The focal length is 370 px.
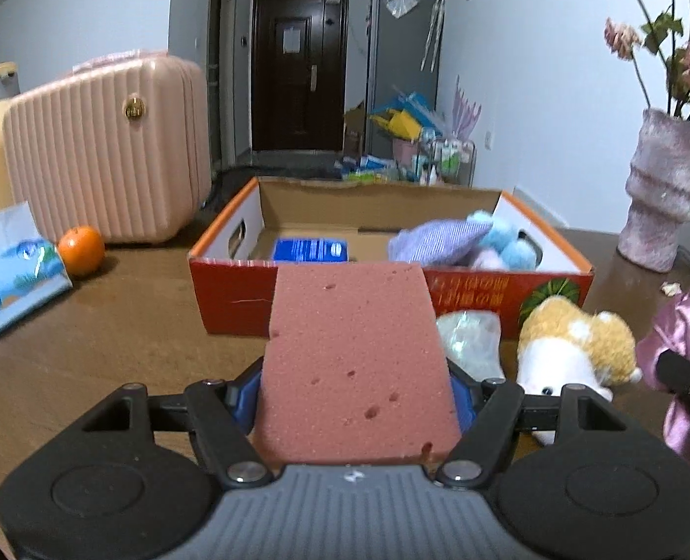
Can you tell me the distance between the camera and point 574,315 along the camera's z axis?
0.227 metres

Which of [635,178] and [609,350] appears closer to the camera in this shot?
[609,350]

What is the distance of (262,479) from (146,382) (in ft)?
0.743

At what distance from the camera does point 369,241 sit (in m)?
0.461

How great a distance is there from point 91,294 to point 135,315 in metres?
0.083

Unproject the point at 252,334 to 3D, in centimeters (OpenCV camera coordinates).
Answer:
(-7.4, 4.4, 28.9)

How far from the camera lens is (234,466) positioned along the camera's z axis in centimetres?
6.2

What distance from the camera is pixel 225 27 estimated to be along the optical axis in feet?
10.205

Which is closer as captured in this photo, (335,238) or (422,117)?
(335,238)

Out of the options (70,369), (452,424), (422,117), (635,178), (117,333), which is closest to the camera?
(452,424)

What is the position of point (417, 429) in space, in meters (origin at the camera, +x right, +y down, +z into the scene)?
(0.023, 0.048, 0.110)

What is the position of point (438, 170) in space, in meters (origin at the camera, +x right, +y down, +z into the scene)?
(0.500, -0.588, 1.879)

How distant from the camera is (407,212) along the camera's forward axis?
1.534 feet

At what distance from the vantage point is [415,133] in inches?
90.04

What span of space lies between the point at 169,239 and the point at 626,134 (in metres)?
1.031

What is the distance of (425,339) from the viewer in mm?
137

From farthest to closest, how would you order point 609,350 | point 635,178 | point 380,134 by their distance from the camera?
point 380,134 > point 635,178 > point 609,350

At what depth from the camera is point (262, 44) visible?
3807 mm

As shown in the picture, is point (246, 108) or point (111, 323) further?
point (246, 108)

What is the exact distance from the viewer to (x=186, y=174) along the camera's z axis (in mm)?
410

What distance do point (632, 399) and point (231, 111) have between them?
13.453 ft

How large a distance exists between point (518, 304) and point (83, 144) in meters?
0.499

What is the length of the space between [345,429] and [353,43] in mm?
4735
